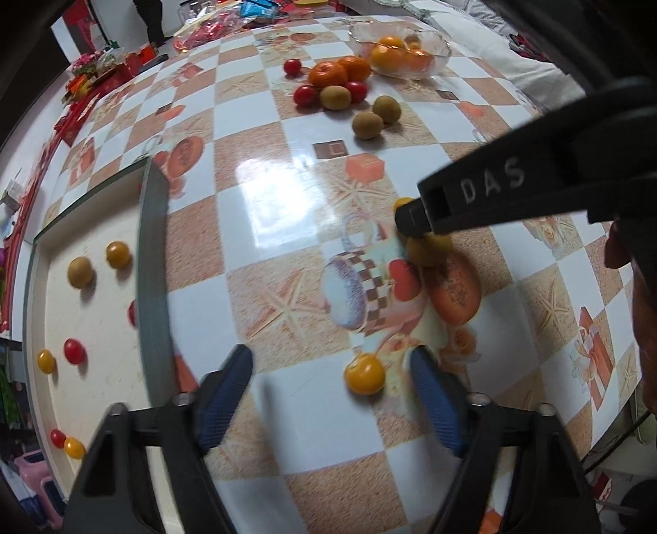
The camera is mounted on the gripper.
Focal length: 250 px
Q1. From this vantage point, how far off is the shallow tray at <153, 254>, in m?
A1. 0.14

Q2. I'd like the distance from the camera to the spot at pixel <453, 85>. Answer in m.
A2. 0.22

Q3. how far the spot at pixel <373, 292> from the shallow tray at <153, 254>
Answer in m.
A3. 0.14

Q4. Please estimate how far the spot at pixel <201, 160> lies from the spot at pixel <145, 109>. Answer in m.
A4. 0.20

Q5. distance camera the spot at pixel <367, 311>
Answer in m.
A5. 0.14

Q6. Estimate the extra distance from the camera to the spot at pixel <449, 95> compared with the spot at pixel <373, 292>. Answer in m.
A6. 0.06

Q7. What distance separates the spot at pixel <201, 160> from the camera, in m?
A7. 0.18

